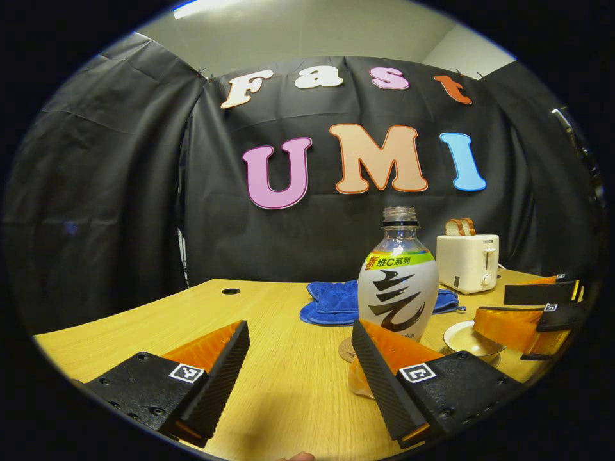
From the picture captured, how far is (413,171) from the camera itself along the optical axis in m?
0.665

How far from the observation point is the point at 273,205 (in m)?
0.770

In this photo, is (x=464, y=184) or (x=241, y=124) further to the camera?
(x=241, y=124)

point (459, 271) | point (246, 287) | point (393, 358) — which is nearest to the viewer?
point (393, 358)

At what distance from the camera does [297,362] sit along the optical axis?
0.219m

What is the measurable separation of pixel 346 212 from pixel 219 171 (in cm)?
56.0

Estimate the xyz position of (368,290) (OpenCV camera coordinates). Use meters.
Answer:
(0.051, 0.056, 0.158)

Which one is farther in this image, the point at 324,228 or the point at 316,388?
the point at 324,228

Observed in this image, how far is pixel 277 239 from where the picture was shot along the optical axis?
2.523ft

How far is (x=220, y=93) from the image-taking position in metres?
0.822

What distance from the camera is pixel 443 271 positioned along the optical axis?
461mm

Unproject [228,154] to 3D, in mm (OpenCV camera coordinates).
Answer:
(-343, -379, 791)

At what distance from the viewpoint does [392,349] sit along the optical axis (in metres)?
0.093

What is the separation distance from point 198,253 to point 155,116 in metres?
0.778

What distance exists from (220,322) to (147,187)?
2.281 ft

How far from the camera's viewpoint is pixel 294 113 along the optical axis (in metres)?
0.748

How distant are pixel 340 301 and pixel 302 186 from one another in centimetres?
50.3

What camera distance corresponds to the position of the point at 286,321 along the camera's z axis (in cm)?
36.0

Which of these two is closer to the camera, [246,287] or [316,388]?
[316,388]

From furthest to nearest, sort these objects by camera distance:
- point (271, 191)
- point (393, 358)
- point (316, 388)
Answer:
point (271, 191), point (316, 388), point (393, 358)

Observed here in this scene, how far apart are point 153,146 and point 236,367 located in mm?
973

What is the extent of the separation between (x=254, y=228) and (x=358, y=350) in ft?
2.359

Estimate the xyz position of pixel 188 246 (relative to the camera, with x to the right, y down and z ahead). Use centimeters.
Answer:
(-49.8, 7.3, 75.3)
